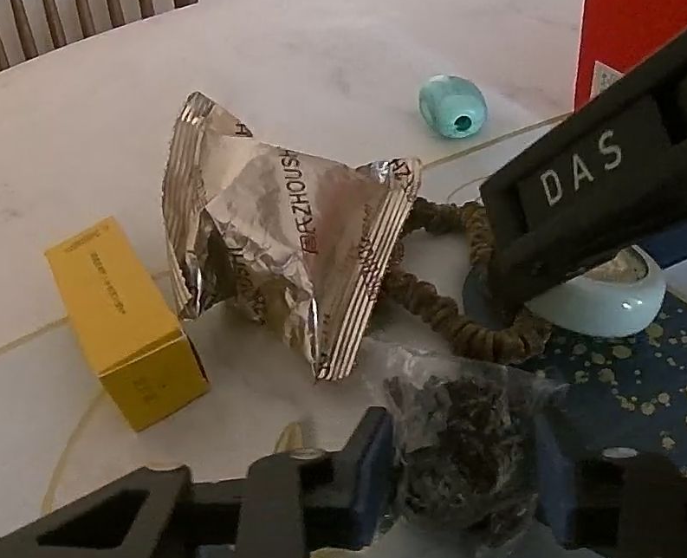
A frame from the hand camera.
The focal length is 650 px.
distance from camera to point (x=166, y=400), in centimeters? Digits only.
19.8
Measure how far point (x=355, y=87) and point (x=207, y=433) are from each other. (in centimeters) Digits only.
21.7
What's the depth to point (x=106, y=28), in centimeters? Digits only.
99.5
